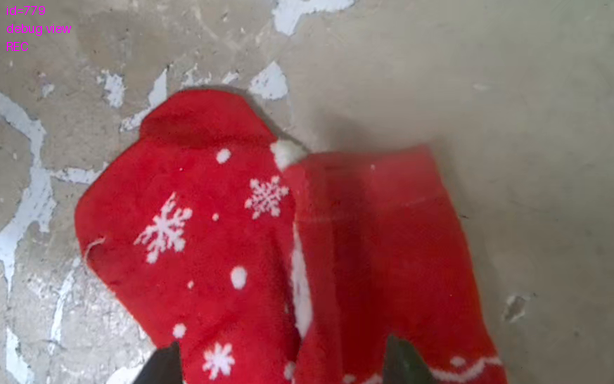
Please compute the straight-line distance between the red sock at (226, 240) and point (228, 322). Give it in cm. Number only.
2.5

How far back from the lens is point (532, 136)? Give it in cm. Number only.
17.0

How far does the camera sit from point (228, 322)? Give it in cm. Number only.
16.8

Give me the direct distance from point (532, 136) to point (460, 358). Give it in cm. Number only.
7.3

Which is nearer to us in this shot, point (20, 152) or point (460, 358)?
point (460, 358)

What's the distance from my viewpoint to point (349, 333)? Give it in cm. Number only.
15.1

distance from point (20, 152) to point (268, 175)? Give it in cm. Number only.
10.3

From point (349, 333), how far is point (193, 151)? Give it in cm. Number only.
7.6

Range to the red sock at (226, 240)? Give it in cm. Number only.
17.2

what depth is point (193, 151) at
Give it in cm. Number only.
16.9

